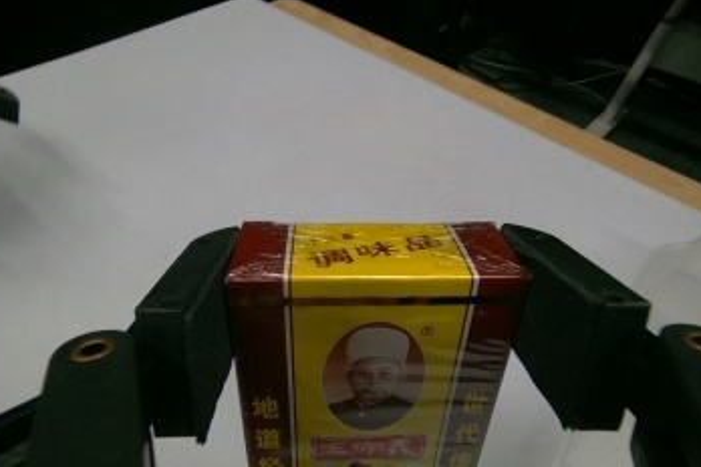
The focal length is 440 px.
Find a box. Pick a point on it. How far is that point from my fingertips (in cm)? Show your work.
Where the fingertips would meet: pixel (368, 250), depth ≈ 11.2 cm
Box: pixel (377, 304), depth ≈ 8.1 cm
Ahead = object depth - fingertip depth = 8.1 - 11.2 = -3.1 cm
Right of the fingertips ≈ -0.1 cm
Down from the fingertips ≈ 0.8 cm
Straight-line distance = √(ahead² + right² + down²) = √((-3.1)² + (-0.1)² + 0.8²) = 3.2 cm
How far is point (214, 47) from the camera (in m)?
0.484
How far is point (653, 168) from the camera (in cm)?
41.7
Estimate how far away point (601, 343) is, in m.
0.067
